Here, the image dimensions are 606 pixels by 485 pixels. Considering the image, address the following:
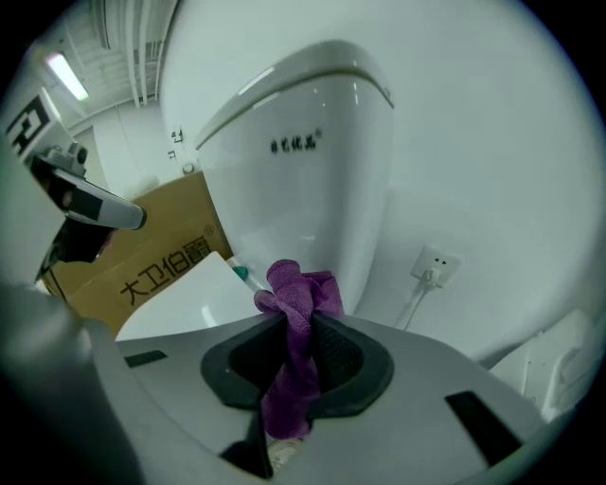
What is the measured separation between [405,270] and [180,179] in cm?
63.8

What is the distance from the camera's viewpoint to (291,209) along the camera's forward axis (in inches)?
5.55

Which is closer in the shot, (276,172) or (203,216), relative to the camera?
(276,172)

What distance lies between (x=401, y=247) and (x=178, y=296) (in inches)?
21.35

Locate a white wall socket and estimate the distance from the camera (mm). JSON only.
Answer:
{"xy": [432, 263], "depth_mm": 242}

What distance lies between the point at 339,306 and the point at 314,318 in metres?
0.028

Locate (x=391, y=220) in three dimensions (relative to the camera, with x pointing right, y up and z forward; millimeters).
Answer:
(187, 39, 270)

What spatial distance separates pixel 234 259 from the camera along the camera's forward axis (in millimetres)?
421

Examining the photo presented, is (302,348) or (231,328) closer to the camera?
(231,328)

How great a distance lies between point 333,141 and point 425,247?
29.4 centimetres

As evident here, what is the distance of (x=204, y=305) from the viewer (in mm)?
272

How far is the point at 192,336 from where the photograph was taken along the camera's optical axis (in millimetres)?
54

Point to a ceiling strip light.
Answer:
[66, 74]

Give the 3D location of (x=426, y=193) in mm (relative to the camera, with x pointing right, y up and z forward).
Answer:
(225, 81, 204)

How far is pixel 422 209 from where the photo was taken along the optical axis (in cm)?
22.0

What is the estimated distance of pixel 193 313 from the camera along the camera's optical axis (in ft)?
0.849

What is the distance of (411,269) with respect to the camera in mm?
279

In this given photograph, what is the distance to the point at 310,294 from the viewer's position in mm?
108

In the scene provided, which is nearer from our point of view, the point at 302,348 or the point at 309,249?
the point at 302,348
